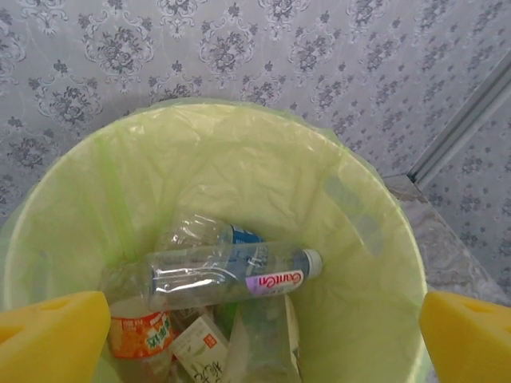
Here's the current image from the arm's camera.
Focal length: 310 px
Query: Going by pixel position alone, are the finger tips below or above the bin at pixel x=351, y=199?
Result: below
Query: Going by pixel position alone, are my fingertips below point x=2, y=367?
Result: no
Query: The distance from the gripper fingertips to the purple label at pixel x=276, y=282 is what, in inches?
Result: approximately 8.9 in
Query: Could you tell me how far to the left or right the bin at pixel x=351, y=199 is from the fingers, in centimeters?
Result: right: 7.9 cm
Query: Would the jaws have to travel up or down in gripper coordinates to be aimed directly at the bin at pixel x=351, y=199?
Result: down
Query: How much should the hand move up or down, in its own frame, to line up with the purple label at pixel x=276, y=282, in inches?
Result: down: 5.6 in
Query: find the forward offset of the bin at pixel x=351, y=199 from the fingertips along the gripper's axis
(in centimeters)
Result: approximately 18.2 cm
